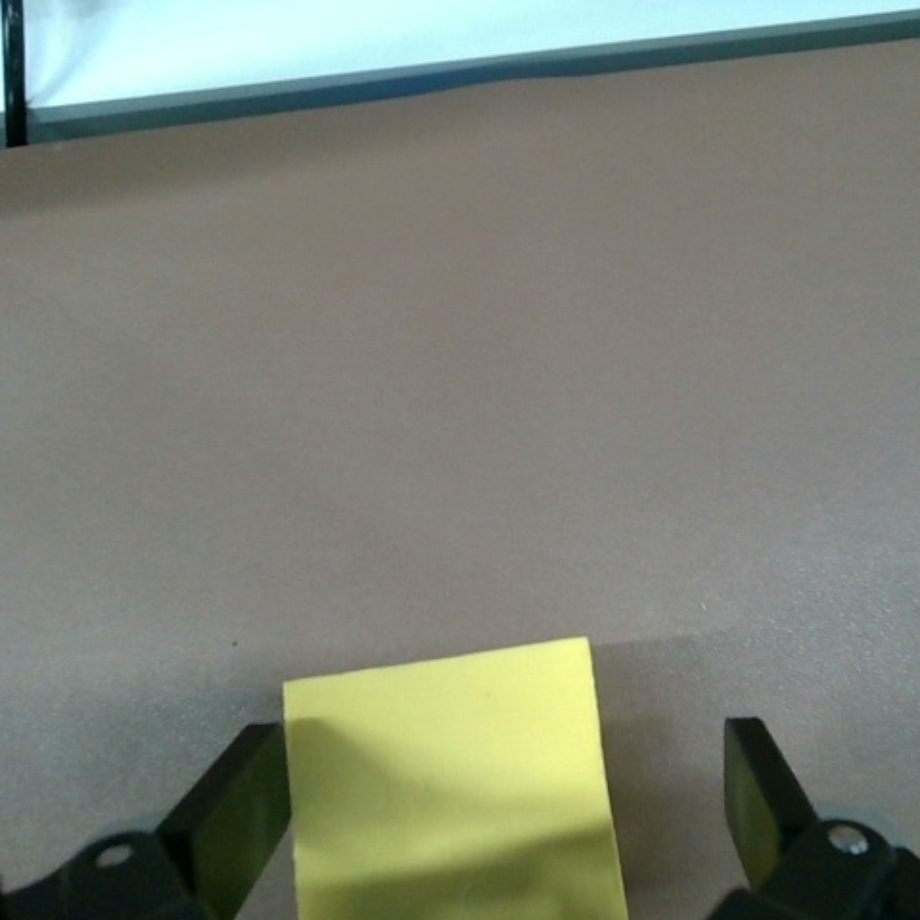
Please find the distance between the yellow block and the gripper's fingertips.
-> 2.1 cm
